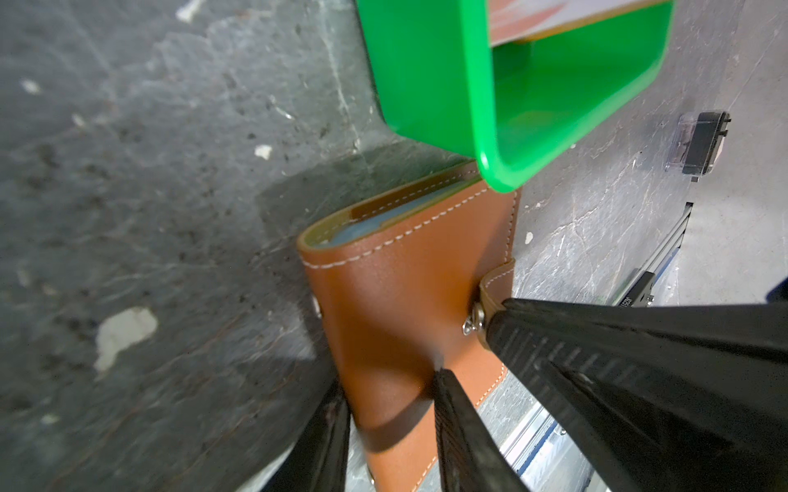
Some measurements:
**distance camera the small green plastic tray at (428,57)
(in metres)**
0.048

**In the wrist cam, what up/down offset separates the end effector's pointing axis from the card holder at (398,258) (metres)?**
up 0.051

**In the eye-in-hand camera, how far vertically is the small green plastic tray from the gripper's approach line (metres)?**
up 0.092

